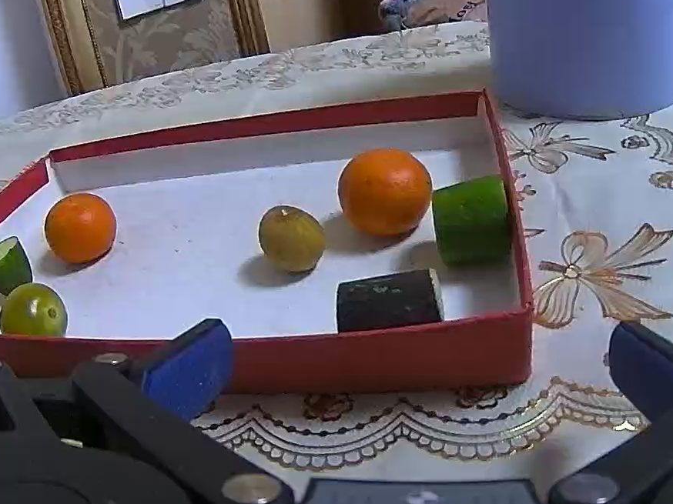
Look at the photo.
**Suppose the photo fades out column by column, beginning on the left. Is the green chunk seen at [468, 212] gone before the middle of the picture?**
No

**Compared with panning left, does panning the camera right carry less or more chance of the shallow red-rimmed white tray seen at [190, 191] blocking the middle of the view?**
Less

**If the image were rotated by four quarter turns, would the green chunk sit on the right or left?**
Right

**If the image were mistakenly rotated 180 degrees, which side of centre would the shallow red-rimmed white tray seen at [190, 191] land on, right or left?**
Right

